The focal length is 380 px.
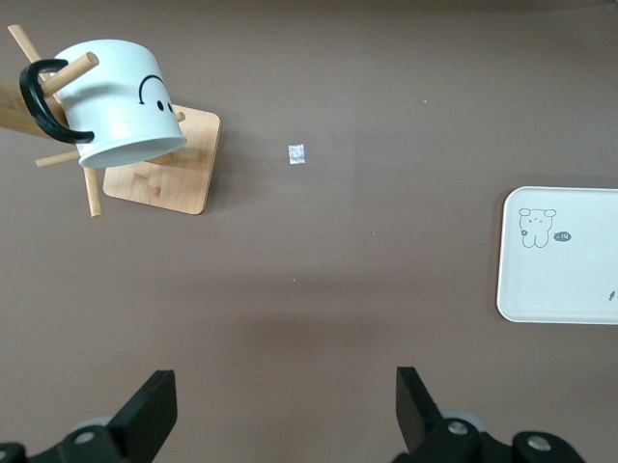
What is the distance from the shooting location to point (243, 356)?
2.027 ft

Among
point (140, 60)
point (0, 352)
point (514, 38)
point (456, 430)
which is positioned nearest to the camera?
point (456, 430)

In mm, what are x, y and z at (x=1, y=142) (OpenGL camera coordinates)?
(-490, 147, -585)

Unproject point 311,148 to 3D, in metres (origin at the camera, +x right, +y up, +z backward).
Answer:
(-0.001, 0.138, -0.588)

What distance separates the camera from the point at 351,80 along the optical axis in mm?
579

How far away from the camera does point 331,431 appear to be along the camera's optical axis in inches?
24.81

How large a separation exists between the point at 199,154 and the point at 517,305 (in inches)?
22.14

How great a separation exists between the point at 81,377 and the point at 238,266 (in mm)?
328

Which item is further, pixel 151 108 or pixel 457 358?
pixel 457 358

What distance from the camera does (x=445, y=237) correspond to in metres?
0.601

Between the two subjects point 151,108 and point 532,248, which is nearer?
point 151,108

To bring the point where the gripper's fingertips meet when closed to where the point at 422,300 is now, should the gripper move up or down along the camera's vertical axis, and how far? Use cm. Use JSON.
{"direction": "down", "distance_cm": 4.4}

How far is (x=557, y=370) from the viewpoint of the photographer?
621 mm

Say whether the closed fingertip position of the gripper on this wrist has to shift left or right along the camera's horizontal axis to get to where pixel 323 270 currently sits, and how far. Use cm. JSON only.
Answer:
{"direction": "right", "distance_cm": 2.8}

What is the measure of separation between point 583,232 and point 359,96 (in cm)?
42.2

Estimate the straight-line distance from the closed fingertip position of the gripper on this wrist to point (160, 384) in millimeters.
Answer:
54

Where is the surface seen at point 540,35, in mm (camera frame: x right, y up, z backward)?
(352, 310, -573)

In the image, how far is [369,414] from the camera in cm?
62.7

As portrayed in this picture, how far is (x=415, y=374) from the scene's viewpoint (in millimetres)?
143

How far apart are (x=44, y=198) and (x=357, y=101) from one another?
52.1 cm

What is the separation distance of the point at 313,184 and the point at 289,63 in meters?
0.191

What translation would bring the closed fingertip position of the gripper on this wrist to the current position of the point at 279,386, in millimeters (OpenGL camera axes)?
(-44, -189, -458)

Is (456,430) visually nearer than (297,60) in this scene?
Yes

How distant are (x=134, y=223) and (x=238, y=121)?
0.767 ft

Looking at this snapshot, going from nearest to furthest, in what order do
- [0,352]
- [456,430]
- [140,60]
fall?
[456,430] < [140,60] < [0,352]

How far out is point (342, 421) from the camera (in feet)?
2.062

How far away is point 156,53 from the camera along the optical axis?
1.884 feet
